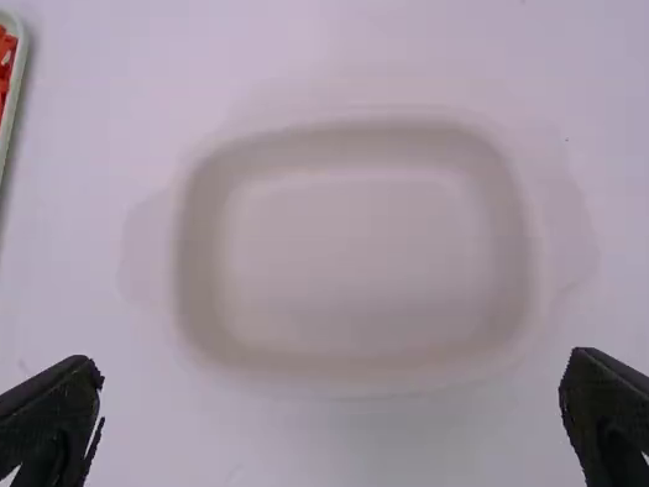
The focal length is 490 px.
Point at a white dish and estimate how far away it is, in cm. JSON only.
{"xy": [361, 256], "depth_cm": 27.7}
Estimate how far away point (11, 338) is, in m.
0.285
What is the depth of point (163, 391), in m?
0.267
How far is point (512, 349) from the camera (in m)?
0.220
